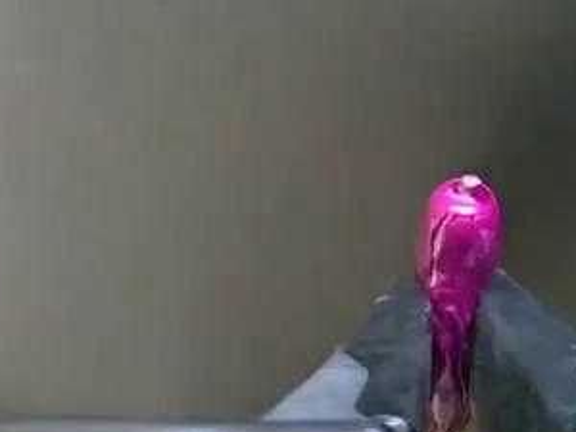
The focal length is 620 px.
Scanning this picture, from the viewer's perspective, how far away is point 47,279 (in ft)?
0.770

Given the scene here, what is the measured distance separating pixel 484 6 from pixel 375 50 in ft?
0.091

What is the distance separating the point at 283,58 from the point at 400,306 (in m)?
0.090

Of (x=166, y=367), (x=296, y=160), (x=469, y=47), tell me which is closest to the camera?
(x=469, y=47)

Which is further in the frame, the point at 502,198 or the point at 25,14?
the point at 25,14

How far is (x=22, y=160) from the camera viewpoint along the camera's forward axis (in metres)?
0.213

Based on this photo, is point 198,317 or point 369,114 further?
point 198,317

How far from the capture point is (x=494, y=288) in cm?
9.1

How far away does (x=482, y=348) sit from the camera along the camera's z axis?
7.7 centimetres

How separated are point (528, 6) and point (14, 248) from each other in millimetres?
191

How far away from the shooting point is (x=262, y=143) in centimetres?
17.2

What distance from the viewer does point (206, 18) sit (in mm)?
161

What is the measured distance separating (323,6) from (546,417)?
0.373 feet

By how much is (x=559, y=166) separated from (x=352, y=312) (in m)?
0.075

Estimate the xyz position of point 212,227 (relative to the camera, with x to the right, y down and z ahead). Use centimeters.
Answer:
(-2.2, 0.3, 19.3)

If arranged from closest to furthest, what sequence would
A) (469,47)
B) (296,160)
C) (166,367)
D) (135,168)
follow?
(469,47)
(296,160)
(135,168)
(166,367)

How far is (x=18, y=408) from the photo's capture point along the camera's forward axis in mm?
272

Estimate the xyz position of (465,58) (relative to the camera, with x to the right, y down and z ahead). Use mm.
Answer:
(41, -36, 138)

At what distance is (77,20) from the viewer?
0.178 metres

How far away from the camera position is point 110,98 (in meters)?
0.186

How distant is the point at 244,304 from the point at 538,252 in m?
0.093

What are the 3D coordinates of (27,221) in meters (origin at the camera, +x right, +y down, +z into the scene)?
(-0.087, 0.002, 0.225)

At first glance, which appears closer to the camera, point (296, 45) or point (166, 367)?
point (296, 45)
